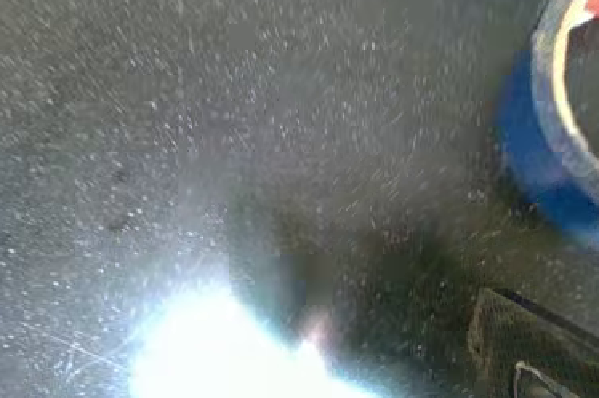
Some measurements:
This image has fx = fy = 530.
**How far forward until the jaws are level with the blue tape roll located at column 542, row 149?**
Close to 4.0 centimetres.

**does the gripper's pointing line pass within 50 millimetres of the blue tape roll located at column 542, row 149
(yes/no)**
no

